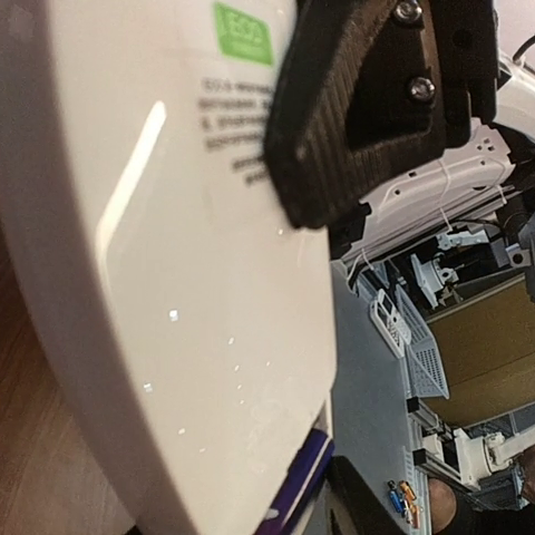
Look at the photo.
The gap from the gripper tips to the green label is around 9.8 cm.
